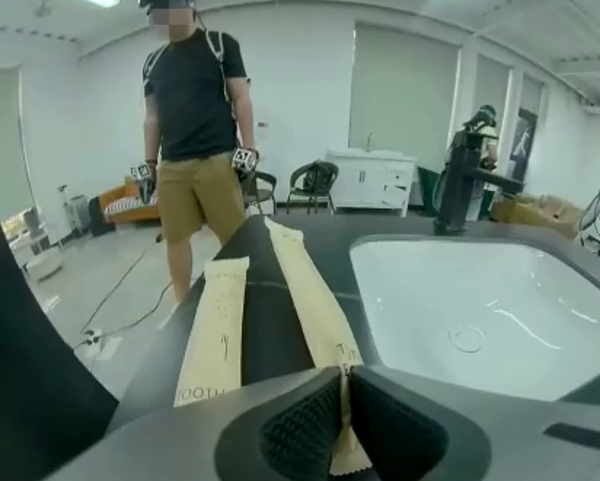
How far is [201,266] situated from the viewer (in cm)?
182.6

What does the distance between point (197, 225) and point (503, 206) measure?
3.626 meters

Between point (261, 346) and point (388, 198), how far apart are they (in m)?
2.667

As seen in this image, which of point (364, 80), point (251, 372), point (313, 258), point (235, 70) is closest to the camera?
point (251, 372)

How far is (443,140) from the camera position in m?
2.715

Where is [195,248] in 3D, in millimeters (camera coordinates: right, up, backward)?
(-1018, -66, -2112)

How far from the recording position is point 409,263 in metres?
0.294

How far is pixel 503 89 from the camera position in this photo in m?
2.194

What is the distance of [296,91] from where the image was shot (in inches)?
98.13

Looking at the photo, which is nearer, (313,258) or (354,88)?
(313,258)

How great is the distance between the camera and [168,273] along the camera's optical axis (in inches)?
68.58

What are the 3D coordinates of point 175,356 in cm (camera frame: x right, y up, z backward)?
(-10.3, -8.9, -15.5)

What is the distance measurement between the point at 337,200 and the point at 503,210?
95.38 inches

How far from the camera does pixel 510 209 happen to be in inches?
86.15

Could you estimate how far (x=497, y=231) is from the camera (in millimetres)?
367

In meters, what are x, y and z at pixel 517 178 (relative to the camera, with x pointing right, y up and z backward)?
(3.920, 1.280, -2.830)

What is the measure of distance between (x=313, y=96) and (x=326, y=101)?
0.170 meters

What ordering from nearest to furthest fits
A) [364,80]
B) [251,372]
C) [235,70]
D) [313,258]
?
[251,372] → [313,258] → [235,70] → [364,80]

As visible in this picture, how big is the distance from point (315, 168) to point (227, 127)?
4.866 feet

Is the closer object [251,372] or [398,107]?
[251,372]

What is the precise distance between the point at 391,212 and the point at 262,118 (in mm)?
2009

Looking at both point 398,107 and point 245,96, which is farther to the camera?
point 398,107

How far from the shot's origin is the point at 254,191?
2034mm
